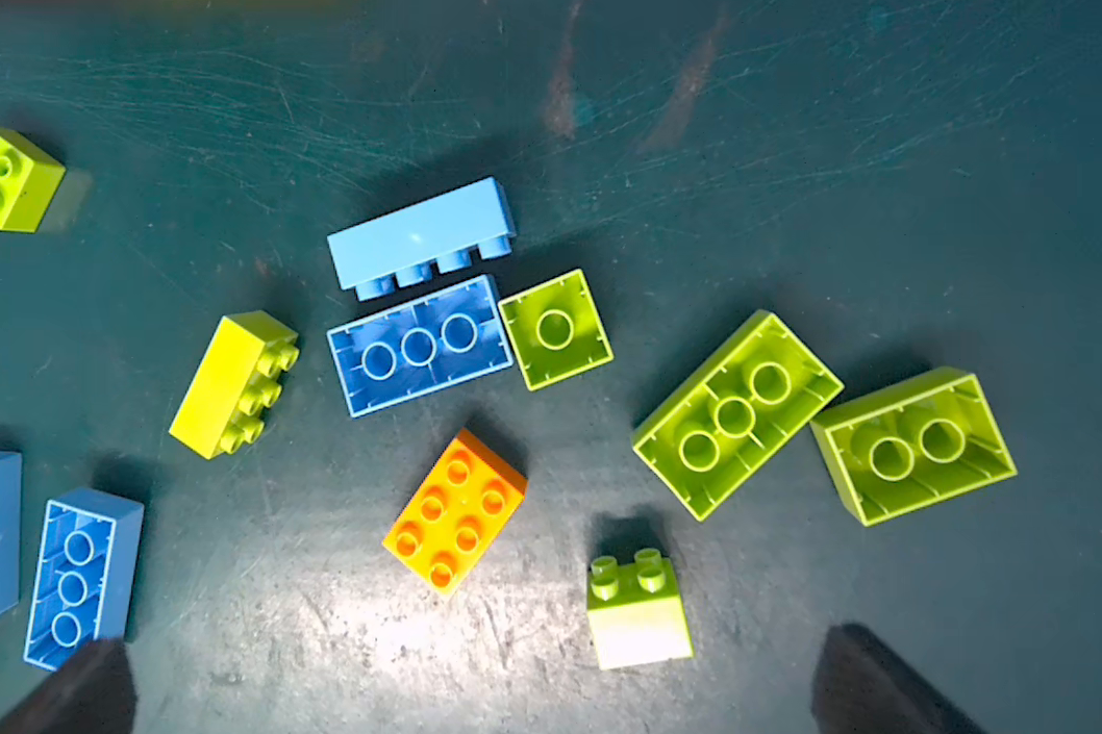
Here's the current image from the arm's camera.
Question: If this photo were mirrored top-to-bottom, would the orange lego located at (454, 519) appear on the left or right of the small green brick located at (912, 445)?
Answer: Left

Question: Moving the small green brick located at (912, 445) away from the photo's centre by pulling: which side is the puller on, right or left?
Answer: Right

